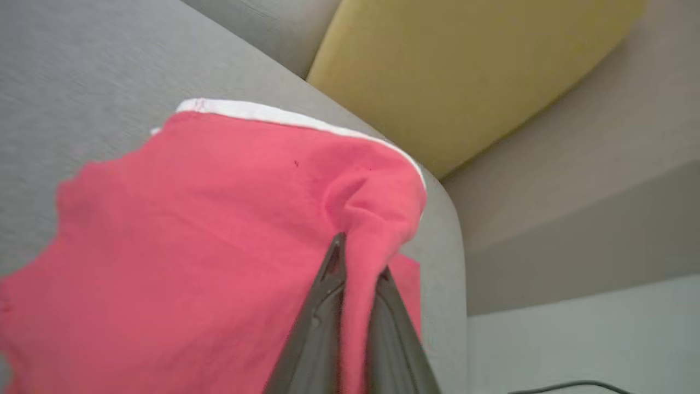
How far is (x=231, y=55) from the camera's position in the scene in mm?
280

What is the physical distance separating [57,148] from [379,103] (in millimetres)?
351

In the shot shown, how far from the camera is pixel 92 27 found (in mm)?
205

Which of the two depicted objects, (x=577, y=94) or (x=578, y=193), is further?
(x=577, y=94)

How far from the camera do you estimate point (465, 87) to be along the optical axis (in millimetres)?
357

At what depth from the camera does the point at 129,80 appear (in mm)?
200

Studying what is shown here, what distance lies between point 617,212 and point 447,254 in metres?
0.189

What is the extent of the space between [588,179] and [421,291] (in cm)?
22.9

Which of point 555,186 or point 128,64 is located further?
point 555,186

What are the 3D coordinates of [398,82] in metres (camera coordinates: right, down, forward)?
(0.065, -0.187, 0.367)

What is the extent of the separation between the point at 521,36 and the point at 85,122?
41.9 centimetres

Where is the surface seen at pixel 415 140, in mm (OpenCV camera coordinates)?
(107, -128, 442)

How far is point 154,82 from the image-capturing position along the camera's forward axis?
212mm

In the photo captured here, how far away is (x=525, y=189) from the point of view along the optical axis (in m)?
0.362

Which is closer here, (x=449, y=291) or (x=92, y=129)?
(x=92, y=129)

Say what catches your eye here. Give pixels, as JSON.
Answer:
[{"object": "garment", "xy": [208, 218]}]

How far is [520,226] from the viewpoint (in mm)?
350

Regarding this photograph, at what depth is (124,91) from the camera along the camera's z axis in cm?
19.4
